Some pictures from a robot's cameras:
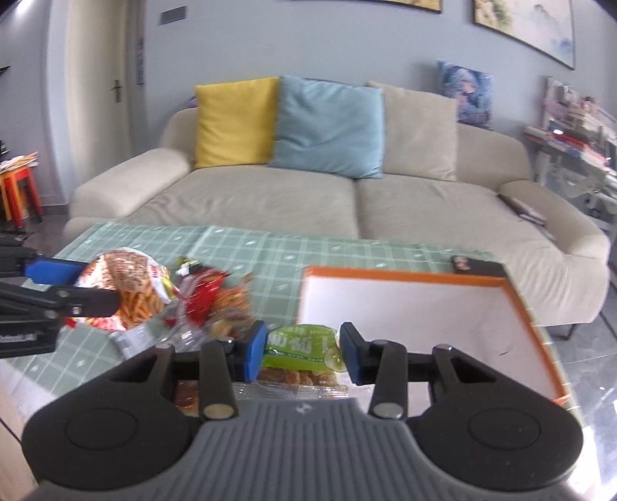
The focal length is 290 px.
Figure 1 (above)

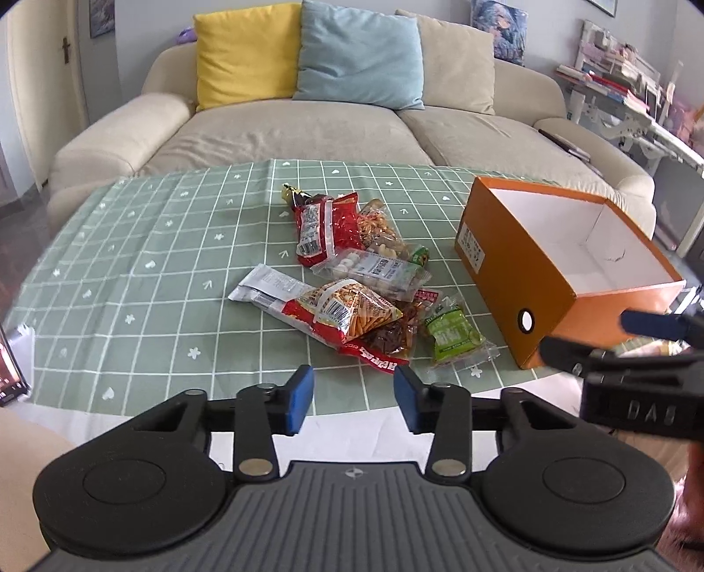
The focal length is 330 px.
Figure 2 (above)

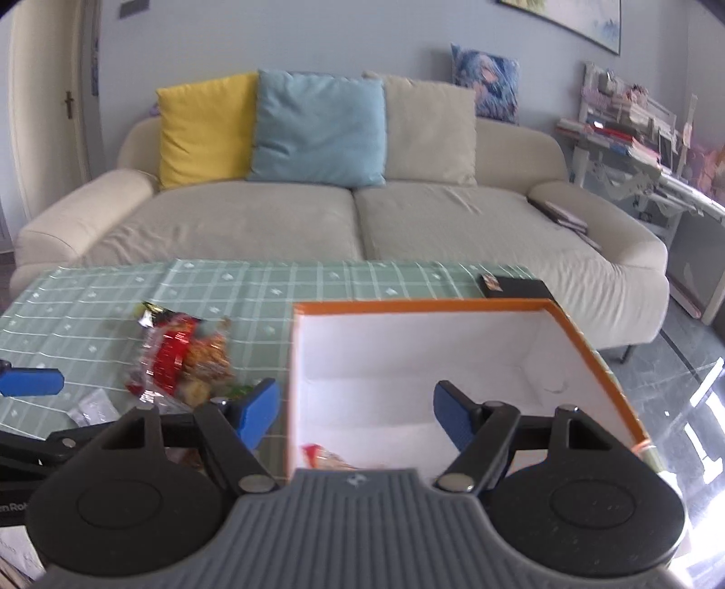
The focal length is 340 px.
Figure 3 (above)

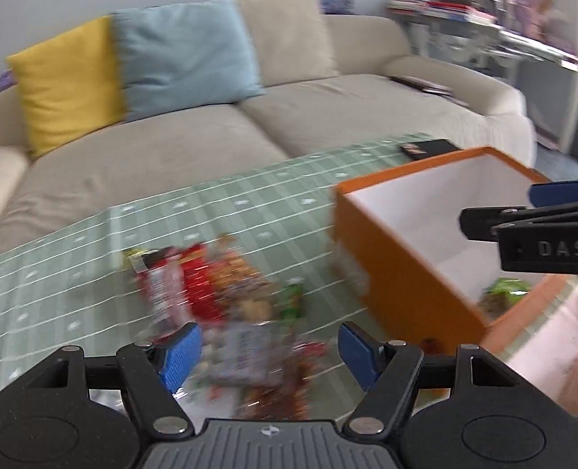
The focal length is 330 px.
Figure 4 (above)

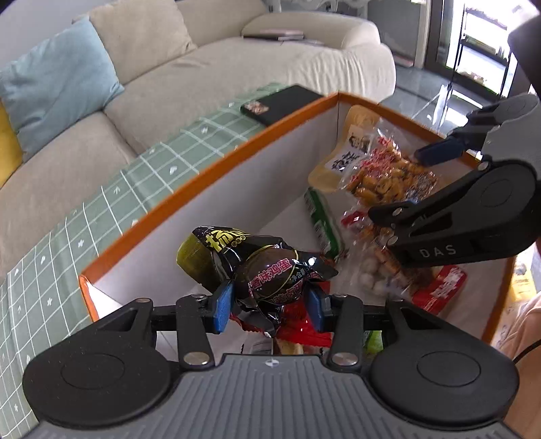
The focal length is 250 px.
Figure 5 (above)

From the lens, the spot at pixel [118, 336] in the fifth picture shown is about 6.2 cm away.
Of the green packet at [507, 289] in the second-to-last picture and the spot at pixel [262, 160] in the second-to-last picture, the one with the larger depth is the spot at pixel [262, 160] in the second-to-last picture.
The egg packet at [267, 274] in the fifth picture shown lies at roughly 13.2 cm from the camera.
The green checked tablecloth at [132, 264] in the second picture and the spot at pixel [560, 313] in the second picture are 51.8 cm apart.
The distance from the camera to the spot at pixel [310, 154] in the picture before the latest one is 68.7 cm.
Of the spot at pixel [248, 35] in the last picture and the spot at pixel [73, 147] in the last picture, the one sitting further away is the spot at pixel [248, 35] in the last picture.
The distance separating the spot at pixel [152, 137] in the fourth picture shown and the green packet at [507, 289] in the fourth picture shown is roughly 80.5 cm.
